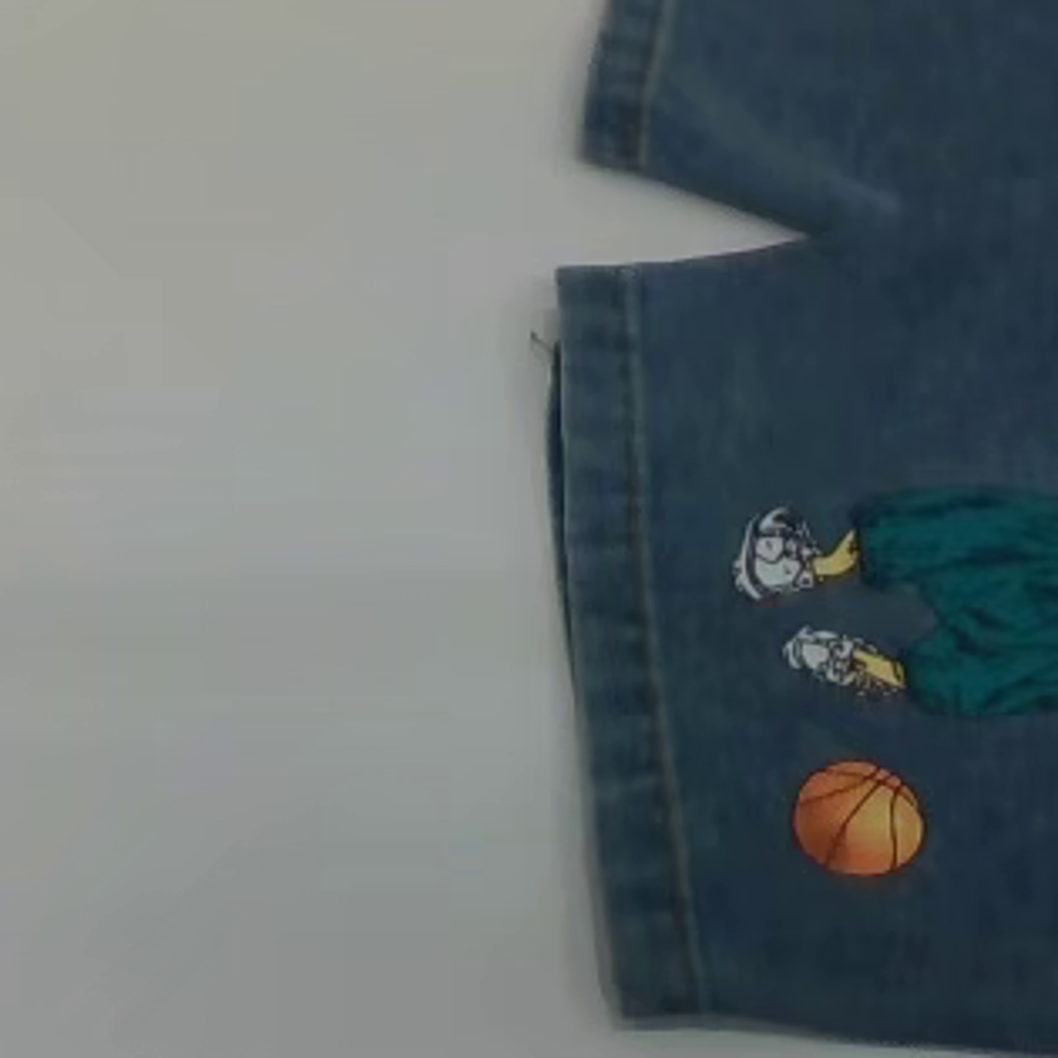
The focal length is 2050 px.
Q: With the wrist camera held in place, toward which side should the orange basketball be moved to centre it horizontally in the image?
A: Left
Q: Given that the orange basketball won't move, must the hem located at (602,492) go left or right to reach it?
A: Right
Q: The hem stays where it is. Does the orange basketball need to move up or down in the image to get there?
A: Up
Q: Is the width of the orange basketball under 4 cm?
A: Yep
